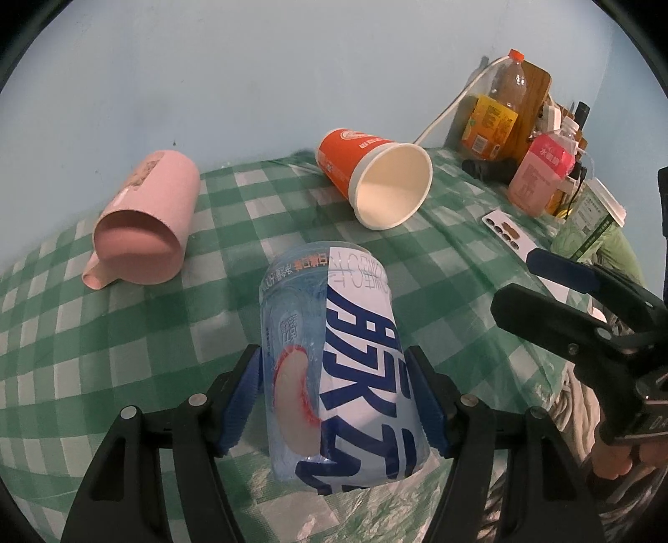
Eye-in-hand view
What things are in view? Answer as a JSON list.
["pink mug", "paper cup", "clear and white container with blue lettering", "green and white checked tablecloth", "bottle with orange cap", "pink-labelled bottle", "power strip", "black grippers", "hand", "wall"]
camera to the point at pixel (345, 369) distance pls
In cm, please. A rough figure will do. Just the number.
9
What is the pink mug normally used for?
Holding drinks
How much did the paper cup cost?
The photo doesn't show what the paper cup cost.
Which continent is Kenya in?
Africa
